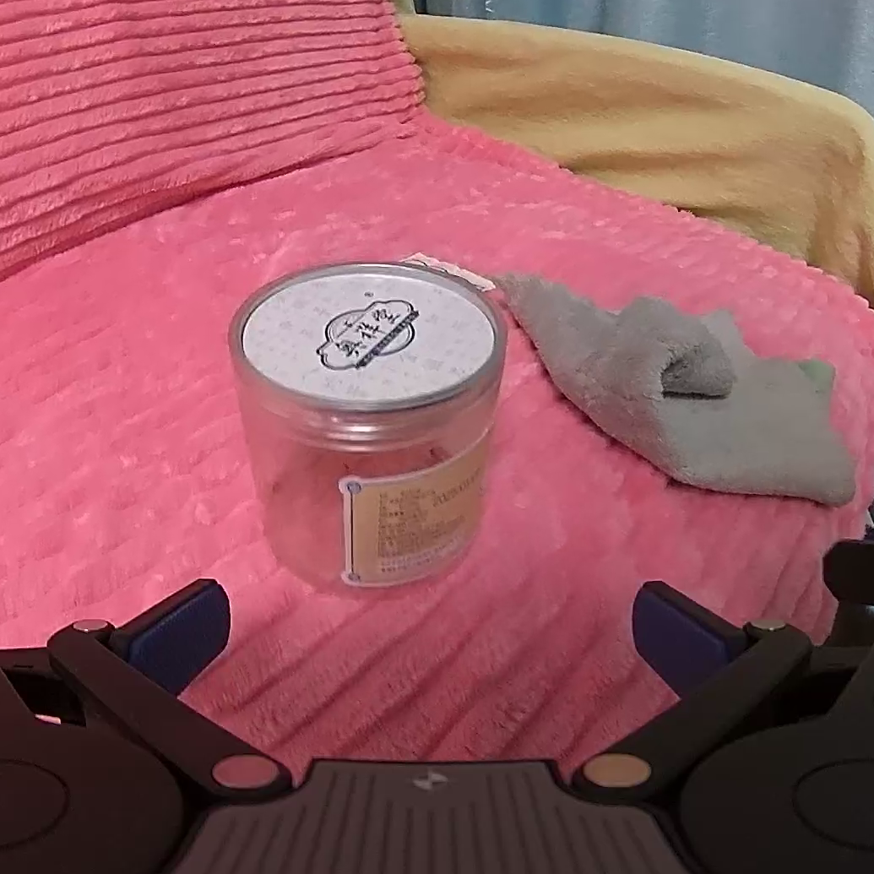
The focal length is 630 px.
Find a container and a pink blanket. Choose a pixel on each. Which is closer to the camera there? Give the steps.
Container: pixel (369, 371), depth ≈ 17.1 cm
Pink blanket: pixel (35, 462), depth ≈ 24.3 cm
Depths: 17.1 < 24.3
Closer: container
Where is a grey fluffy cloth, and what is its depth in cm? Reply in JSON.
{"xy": [707, 424], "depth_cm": 26.6}
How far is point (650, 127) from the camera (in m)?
0.527
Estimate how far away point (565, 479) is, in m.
0.256
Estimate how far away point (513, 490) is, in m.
0.250
